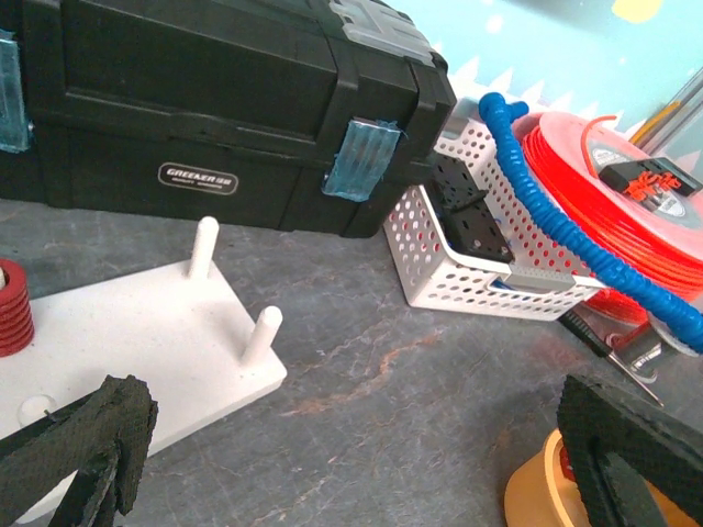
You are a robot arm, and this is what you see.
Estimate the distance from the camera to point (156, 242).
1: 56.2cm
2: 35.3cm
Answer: 2: 35.3cm
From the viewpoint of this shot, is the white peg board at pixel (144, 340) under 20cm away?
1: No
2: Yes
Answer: 1: No
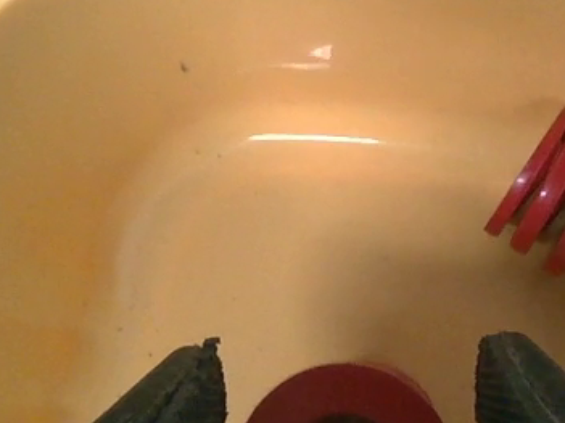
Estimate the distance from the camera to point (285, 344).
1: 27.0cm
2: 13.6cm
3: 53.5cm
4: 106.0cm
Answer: 2: 13.6cm
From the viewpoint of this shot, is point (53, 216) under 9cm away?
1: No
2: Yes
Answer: 1: No
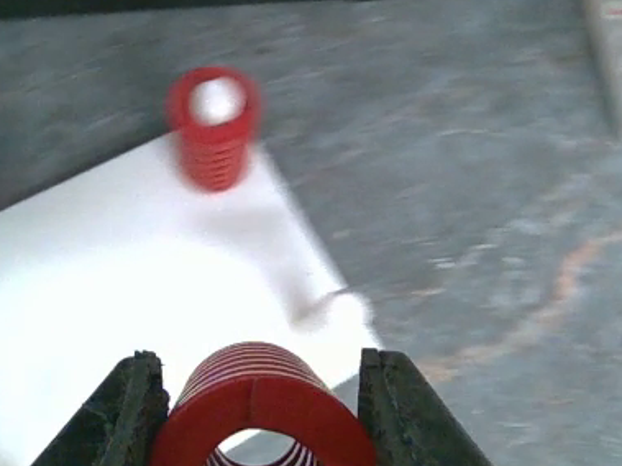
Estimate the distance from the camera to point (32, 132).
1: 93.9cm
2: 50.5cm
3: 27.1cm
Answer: 3: 27.1cm
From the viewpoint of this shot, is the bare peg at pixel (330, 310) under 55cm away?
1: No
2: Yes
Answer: 2: Yes
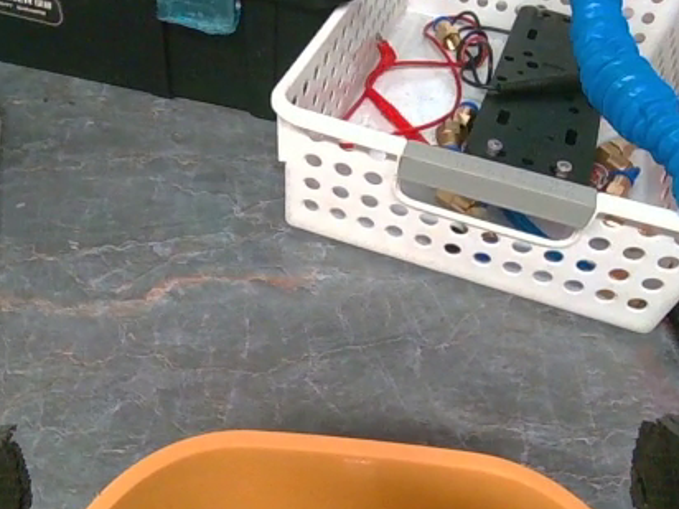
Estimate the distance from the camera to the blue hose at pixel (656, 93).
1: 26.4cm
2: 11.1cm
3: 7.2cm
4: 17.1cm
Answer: 1: 26.4cm
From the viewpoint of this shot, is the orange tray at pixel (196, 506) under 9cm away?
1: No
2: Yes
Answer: 1: No
